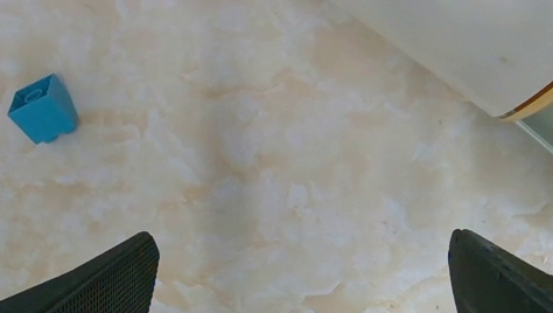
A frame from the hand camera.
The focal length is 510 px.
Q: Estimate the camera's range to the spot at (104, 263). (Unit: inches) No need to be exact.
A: 5 inches
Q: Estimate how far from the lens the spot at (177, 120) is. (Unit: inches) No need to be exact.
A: 14 inches
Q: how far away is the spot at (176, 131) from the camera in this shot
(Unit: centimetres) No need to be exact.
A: 36 centimetres
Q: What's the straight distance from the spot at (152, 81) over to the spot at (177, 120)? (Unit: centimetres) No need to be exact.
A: 3 centimetres
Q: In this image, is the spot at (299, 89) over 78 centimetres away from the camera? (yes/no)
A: no
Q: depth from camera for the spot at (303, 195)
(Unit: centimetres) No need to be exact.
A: 34 centimetres
